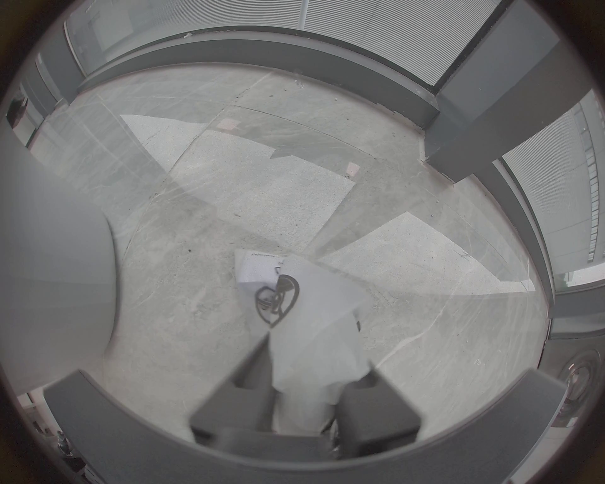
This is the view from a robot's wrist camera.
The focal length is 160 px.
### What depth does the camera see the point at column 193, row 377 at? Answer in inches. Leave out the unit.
4.0

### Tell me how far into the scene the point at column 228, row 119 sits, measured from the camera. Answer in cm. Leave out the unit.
16.5

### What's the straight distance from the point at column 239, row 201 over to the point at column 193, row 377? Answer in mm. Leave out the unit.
164

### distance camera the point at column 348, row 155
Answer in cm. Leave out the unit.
17.5

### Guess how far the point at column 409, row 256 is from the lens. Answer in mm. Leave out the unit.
154

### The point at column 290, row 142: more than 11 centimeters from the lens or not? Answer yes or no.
yes

